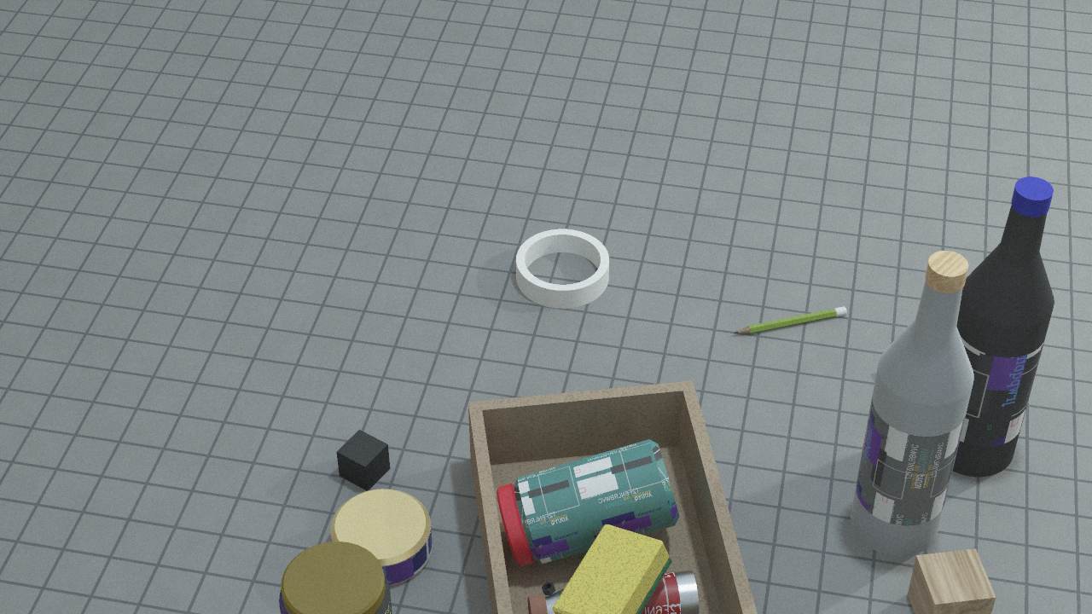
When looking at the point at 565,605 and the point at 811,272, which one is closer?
the point at 565,605

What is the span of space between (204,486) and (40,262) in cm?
36.7

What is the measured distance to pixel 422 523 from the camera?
58.29 inches

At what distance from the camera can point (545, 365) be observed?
65.72 inches

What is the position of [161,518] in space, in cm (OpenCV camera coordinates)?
(-33.6, 18.5, 152.9)

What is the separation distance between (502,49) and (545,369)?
1.752ft

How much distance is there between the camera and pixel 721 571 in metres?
1.437

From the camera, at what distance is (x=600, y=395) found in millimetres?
1536

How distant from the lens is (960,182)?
1873 millimetres

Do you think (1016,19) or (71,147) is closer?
(71,147)

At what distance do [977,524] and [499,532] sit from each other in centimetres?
42.7

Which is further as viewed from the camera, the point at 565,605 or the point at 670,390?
the point at 670,390

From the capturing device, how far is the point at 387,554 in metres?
1.456

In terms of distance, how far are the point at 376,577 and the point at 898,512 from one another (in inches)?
17.62

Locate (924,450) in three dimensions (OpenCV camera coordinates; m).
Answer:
(0.305, 0.116, 1.409)

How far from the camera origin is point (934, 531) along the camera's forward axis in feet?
4.914

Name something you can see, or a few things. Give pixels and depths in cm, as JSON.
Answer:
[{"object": "bottle", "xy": [1005, 333], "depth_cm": 144.5}]

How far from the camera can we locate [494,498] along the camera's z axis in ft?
4.752
